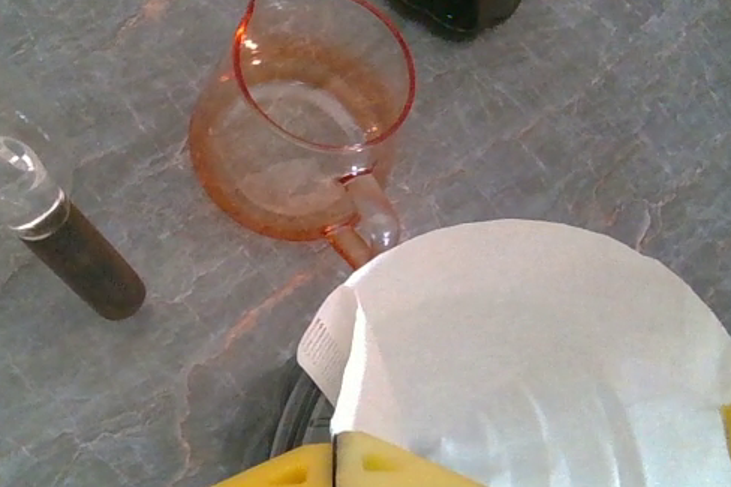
Input: The brown-tipped handle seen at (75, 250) is fixed in place; which horizontal direction should the white paper coffee filter be shifted to reach it?
Output: left
Input: If the robot picked up the brown-tipped handle, which way would it have to carry it in the image to reach the white paper coffee filter, down or up?
Output: down
Input: Moving the brown-tipped handle so it sits at the white paper coffee filter: farther from the camera, or closer to the camera?
Output: closer
